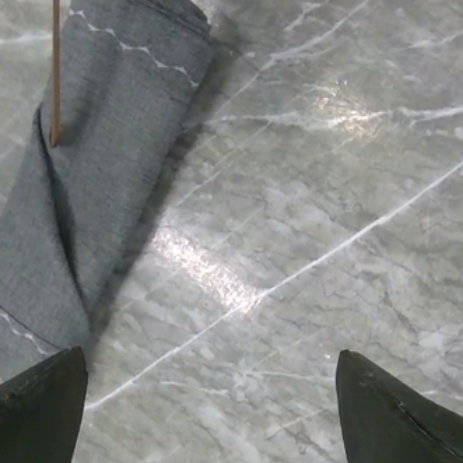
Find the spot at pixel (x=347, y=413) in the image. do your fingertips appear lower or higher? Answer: Higher
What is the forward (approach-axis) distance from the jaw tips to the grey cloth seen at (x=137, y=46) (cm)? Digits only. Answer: 20.8
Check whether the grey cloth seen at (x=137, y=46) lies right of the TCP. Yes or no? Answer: No
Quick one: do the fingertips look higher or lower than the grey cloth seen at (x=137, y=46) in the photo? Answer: Lower
